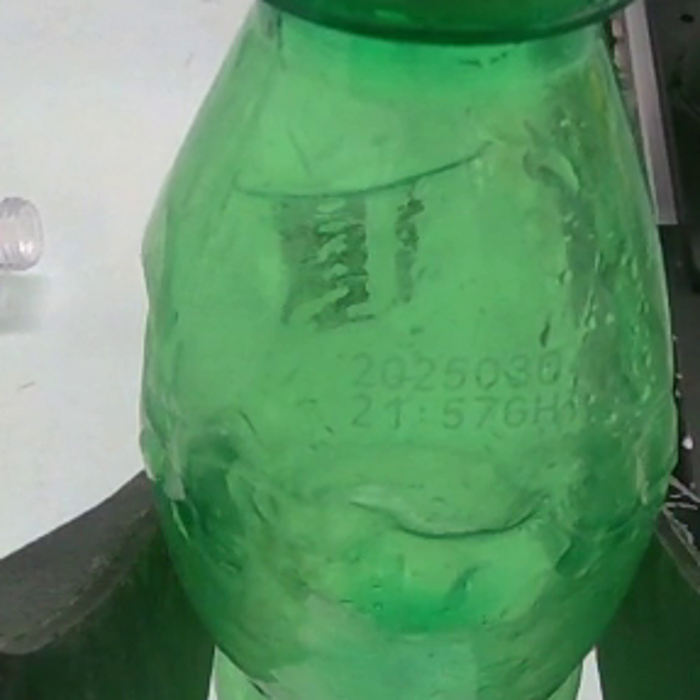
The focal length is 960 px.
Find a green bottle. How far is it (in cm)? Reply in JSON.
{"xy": [410, 406], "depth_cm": 8.3}
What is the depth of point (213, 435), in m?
0.09
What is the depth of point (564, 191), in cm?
8.1
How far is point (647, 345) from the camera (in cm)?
9.3
